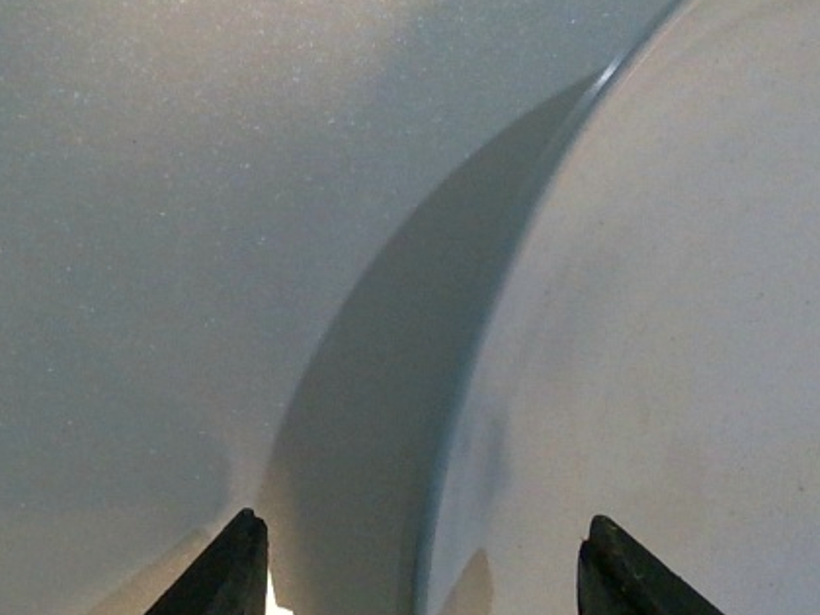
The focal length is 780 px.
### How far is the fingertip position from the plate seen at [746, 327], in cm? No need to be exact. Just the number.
7

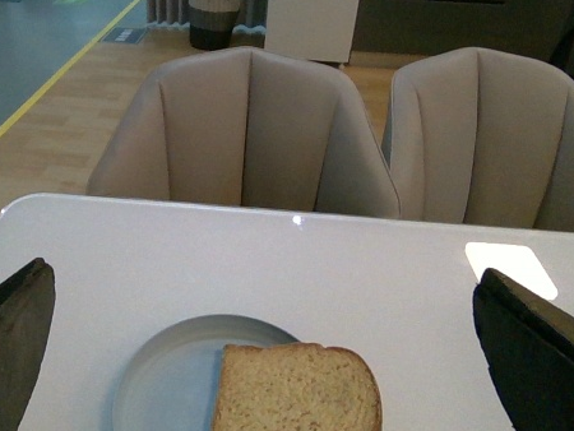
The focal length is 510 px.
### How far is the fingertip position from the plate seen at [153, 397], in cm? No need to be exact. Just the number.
35

